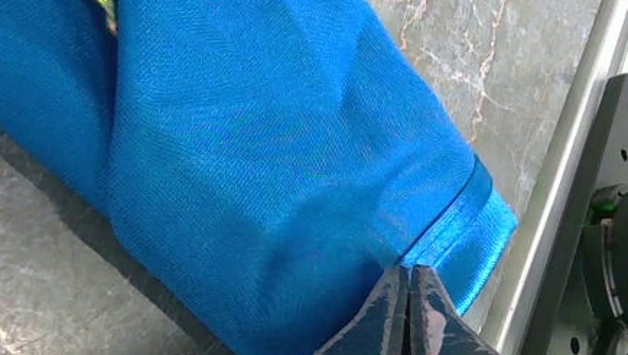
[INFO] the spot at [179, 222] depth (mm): 120
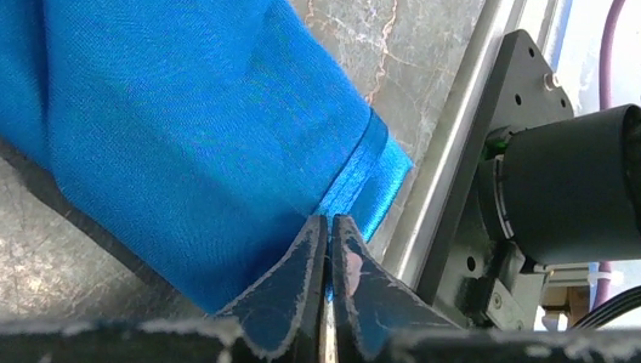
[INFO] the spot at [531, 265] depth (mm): 229
